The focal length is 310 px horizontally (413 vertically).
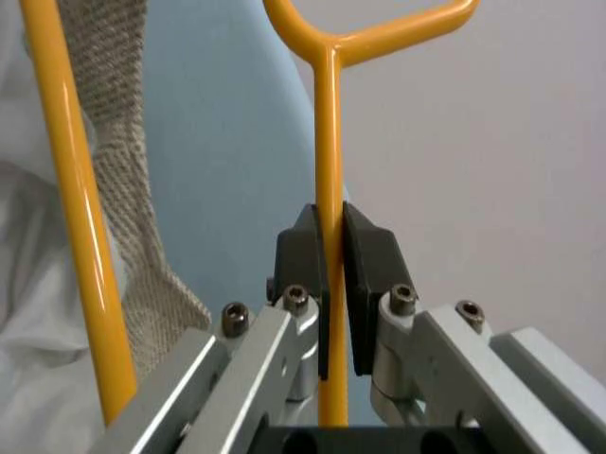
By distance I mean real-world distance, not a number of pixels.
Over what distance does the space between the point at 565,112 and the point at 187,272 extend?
74.9 cm

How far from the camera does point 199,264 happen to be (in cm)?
54.2

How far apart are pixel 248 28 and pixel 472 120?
1.502 ft

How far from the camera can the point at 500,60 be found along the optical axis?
0.596 metres

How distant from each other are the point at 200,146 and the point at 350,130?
12.17 inches

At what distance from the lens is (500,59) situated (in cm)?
59.6

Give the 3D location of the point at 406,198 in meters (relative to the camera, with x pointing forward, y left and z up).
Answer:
(0.644, -0.223, 0.049)

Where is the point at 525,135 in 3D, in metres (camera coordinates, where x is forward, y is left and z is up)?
(0.601, -0.445, 0.139)

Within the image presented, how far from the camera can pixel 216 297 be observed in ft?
1.771

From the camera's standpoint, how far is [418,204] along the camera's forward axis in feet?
2.103

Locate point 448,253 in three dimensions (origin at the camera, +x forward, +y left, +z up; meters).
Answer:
(0.636, -0.308, -0.037)

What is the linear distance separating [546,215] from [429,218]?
0.738 feet

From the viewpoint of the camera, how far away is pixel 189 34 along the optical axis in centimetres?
53.1

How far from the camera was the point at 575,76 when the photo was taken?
1.902 ft

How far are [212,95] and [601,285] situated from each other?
78.9 centimetres

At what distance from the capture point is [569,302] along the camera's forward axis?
607 millimetres

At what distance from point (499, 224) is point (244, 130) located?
52.3cm

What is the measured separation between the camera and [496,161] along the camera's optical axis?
2.018 ft
